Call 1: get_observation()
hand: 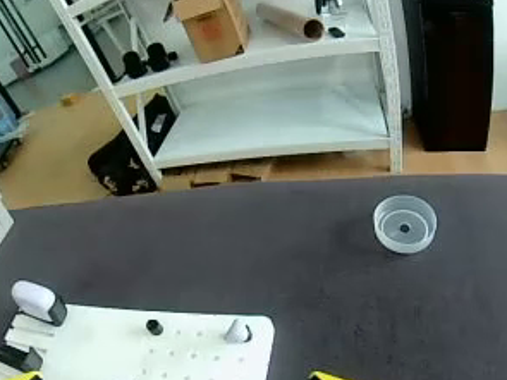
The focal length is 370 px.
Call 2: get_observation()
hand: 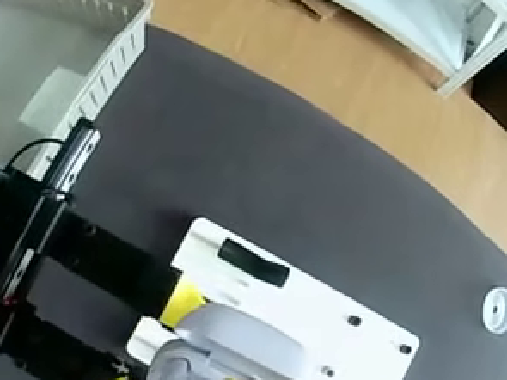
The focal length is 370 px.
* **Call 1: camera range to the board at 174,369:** 25.9 cm.
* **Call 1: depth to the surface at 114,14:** 291.7 cm.
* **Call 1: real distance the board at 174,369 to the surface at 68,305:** 15.7 cm.
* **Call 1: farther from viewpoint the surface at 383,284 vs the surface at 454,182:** The surface at 454,182.
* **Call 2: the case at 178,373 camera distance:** 10.4 cm.
